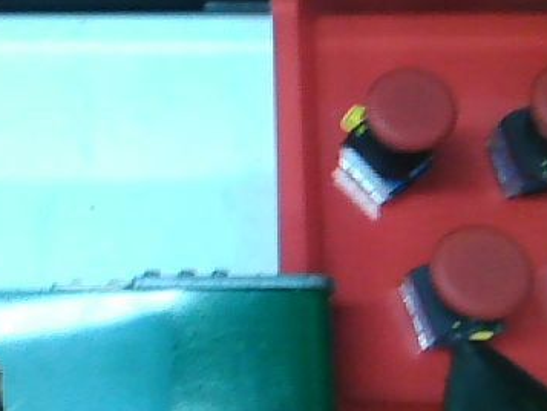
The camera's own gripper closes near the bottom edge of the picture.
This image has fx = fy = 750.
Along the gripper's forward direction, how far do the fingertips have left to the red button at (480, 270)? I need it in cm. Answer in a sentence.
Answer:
The along-axis distance from the fingertips to the red button at (480, 270) works out to 16.5 centimetres.
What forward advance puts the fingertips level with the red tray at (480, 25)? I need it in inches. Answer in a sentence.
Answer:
Measured along the approach axis, the fingertips are short of the red tray at (480, 25) by 12.7 inches.
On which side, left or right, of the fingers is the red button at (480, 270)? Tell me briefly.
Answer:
The red button at (480, 270) lies to the gripper's right.
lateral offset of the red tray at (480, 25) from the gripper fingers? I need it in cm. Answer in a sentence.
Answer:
The arm's lateral step to align the jaws with the red tray at (480, 25) is 13.6 centimetres to the right.
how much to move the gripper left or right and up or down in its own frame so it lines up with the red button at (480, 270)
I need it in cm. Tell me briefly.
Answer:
Move 9.6 centimetres to the right and 5.6 centimetres down.
